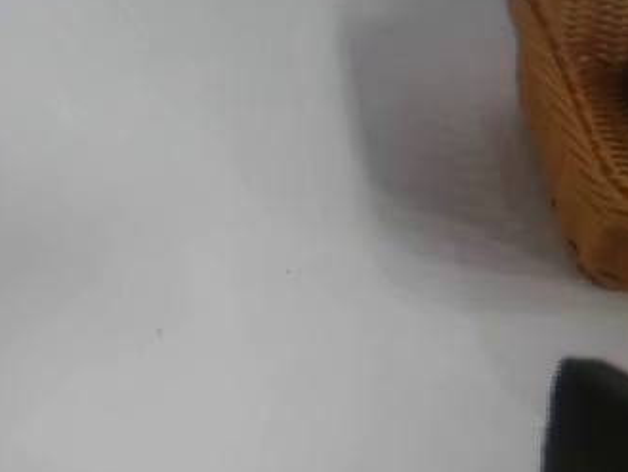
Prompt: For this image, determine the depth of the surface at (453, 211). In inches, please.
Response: The range from the camera to the surface at (453, 211) is 19.2 in.

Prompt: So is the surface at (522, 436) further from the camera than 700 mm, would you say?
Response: no

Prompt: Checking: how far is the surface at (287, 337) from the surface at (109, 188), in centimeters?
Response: The straight-line distance between the surface at (287, 337) and the surface at (109, 188) is 11.7 cm.

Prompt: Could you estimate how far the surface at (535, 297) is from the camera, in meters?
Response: Seen from the camera, the surface at (535, 297) lies at a depth of 0.461 m.

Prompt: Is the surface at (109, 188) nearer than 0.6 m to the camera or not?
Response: yes

